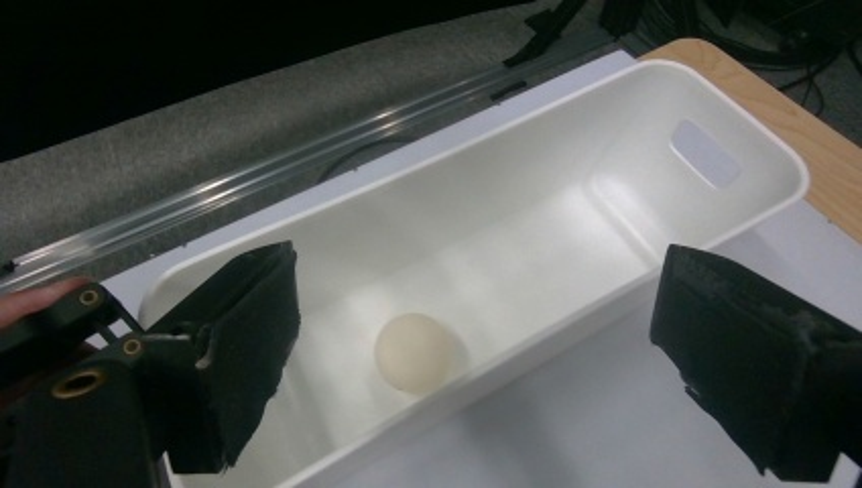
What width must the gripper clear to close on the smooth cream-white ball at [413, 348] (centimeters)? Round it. 4 cm
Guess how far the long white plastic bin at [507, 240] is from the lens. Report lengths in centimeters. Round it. 28 cm
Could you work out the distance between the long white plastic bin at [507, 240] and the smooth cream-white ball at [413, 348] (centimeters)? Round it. 9 cm
